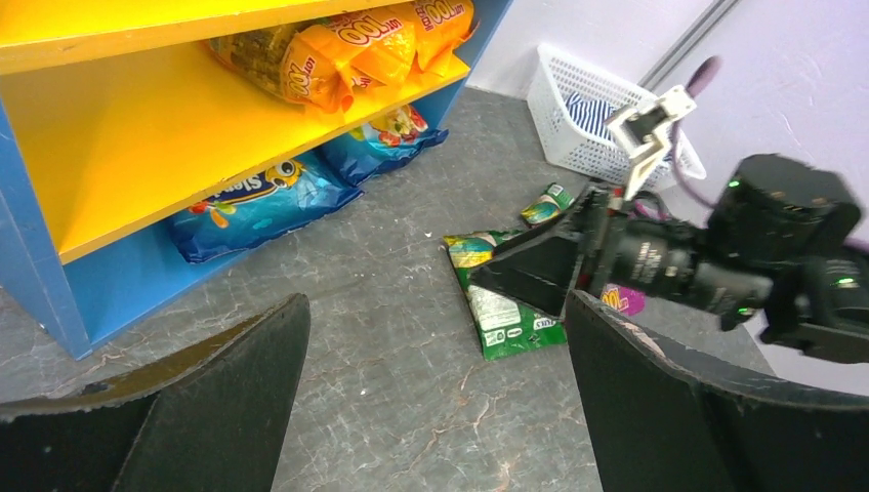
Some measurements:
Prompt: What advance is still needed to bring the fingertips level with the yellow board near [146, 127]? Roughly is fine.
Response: Roughly 7 inches.

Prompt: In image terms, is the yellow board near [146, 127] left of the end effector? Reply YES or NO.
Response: YES

